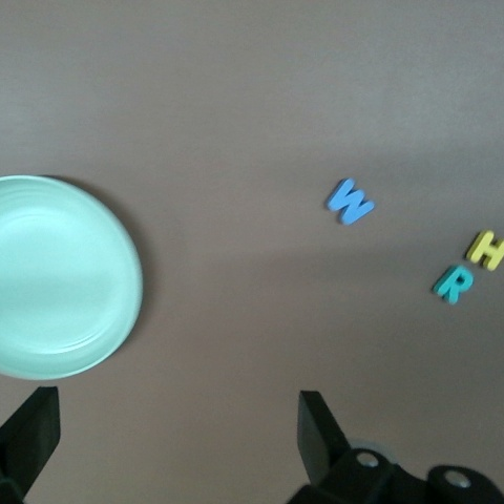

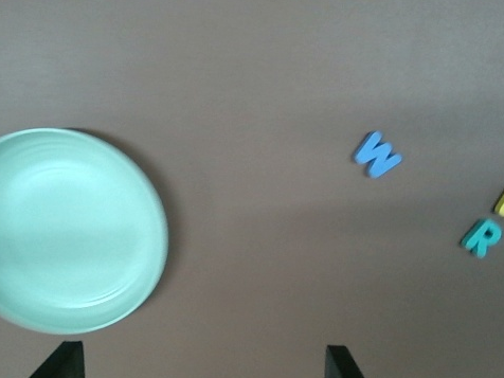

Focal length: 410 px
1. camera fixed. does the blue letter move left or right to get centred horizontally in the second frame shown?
Left.
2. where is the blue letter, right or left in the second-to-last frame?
Right.
